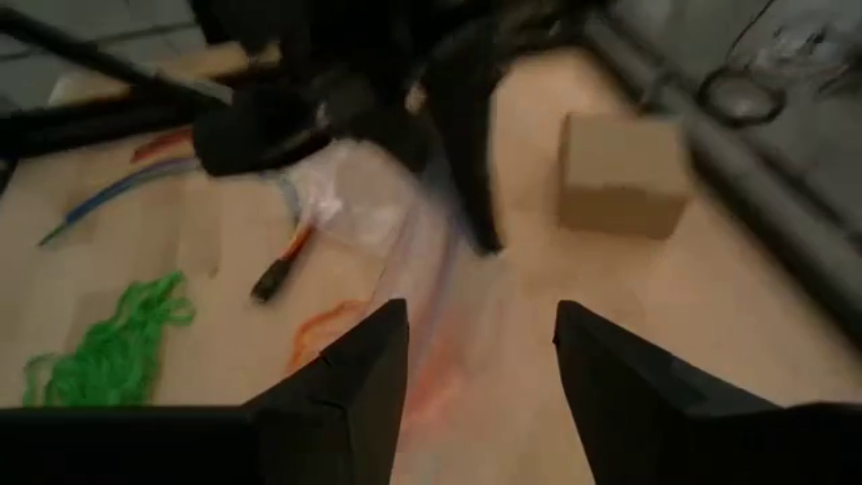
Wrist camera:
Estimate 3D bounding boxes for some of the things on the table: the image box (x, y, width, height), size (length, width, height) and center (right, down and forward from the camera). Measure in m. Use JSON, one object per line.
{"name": "brown cardboard box", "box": [559, 115, 131, 123], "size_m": [0.108, 0.103, 0.052], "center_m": [0.173, -0.061, 0.409]}

